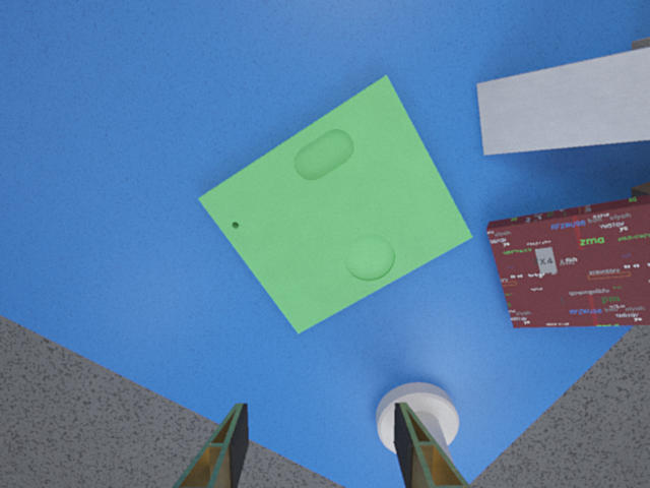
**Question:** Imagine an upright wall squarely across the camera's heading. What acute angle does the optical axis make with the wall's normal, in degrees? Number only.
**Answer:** 71

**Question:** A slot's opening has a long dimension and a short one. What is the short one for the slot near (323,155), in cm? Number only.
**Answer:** 3.1

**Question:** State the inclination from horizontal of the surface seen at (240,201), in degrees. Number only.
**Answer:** 0

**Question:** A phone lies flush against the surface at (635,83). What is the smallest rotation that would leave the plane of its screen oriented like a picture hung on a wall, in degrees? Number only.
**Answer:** 50

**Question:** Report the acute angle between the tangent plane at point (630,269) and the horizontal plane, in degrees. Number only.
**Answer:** 29

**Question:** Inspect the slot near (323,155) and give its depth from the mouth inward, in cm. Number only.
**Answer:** 0.5

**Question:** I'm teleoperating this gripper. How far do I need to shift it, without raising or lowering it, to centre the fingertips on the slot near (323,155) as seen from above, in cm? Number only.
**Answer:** 6.0

